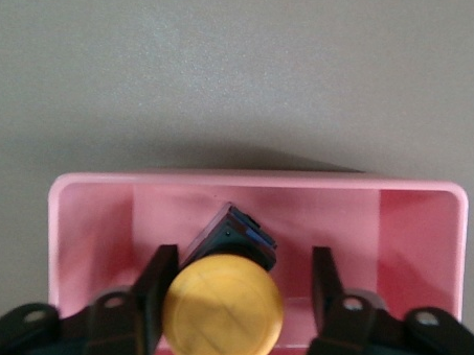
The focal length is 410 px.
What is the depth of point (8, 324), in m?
0.104
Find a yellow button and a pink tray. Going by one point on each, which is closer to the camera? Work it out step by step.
Yellow button: at (222, 308), depth ≈ 12.6 cm
Pink tray: at (393, 234), depth ≈ 19.8 cm
Compare the depths: 12.6 < 19.8
Answer: yellow button
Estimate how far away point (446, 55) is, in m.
0.216
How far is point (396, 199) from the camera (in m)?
0.199
